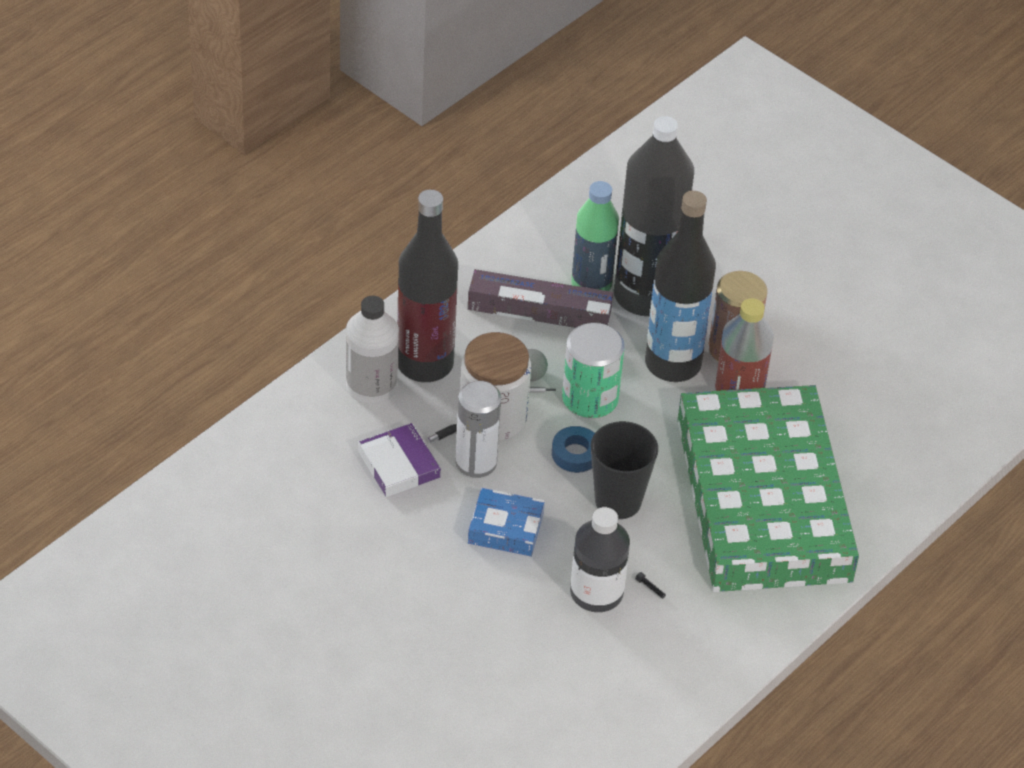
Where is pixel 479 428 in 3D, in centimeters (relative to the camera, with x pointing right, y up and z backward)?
(-4.0, -5.5, -351.1)

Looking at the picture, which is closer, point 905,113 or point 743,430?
point 743,430

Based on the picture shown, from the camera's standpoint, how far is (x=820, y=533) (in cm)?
348.4

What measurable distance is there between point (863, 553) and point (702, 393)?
29.4 cm

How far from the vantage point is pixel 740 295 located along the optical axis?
365.3cm

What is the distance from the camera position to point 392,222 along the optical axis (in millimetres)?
5009

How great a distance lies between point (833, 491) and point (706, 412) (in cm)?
19.7

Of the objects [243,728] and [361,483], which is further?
[361,483]

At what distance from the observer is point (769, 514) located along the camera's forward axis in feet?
11.48

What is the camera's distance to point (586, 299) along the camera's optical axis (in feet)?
12.31

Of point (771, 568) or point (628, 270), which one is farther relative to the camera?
point (628, 270)

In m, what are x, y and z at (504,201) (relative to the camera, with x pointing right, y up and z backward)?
(-0.013, 0.326, -5.057)

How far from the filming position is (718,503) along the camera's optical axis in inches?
138.13

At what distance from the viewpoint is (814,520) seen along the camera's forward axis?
3498 mm

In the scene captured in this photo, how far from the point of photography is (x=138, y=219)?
4.99 meters

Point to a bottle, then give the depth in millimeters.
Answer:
(427, 297), 3571 millimeters

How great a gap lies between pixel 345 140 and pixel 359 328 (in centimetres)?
160.8

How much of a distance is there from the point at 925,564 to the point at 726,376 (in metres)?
1.04
